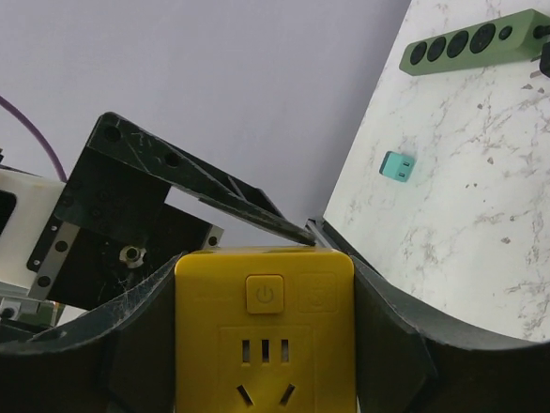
Between the white marble table at (461, 229) and the yellow plastic cube adapter at (266, 355), what's closest to the camera?
the yellow plastic cube adapter
Can you tell how far the small teal plastic plug at (398, 166) is from the camera?
22.8 inches
Does the spot at pixel (533, 328) lie farther from the camera than the spot at pixel (481, 117)? Reply YES or NO.
NO
How far away does the green power strip at (475, 41) sit from the point where this was shot?
18.7 inches
Has the spot at pixel (55, 31) got more than 10 inches of space between it and the camera? Reply YES or NO.
YES
For this image, is the camera closer to the spot at pixel (158, 284) or not, when compared with the spot at pixel (520, 98)? Reply YES or NO.
YES
Has the spot at pixel (164, 360) got more than 2.1 inches of space between it and the camera? Reply YES or NO.
YES
What's the camera's distance to the spot at pixel (280, 168)?
32.3 inches
